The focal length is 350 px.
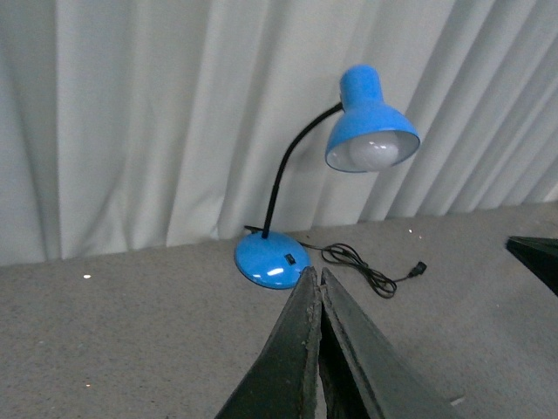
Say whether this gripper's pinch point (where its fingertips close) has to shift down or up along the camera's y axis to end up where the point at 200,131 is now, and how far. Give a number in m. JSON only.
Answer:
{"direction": "up", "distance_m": 0.139}

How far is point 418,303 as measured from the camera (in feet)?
2.15

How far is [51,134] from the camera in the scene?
0.44 m

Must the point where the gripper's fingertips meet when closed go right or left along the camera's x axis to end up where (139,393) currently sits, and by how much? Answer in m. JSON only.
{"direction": "left", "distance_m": 0.177}

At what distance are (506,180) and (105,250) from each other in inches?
42.75

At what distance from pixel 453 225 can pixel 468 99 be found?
0.36m

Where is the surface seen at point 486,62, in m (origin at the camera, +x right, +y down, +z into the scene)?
(0.418, -0.306, 0.693)

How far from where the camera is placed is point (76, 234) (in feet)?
1.74

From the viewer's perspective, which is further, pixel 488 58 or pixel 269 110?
pixel 488 58

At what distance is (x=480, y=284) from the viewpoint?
757 millimetres

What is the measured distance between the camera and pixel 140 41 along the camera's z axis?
440 millimetres

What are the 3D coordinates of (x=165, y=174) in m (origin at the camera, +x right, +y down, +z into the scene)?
(-0.183, -0.065, 0.559)

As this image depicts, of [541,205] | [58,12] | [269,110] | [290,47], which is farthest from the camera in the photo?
[541,205]

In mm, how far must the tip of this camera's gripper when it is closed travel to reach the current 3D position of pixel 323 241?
655

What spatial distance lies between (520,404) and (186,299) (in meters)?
0.53

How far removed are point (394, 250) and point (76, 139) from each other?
64.9cm

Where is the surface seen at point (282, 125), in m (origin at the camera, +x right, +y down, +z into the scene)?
(0.006, -0.149, 0.580)

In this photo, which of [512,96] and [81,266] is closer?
[81,266]

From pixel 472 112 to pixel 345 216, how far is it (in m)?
0.37

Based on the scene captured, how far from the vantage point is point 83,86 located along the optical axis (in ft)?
1.36

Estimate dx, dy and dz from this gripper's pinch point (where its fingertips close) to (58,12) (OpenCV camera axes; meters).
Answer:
(-0.240, -0.229, 0.257)

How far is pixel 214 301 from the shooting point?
1.802 feet

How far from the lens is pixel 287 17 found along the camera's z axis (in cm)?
48.3

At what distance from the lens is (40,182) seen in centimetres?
46.8

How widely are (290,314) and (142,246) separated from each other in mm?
588

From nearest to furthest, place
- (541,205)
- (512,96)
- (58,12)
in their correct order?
(58,12)
(512,96)
(541,205)
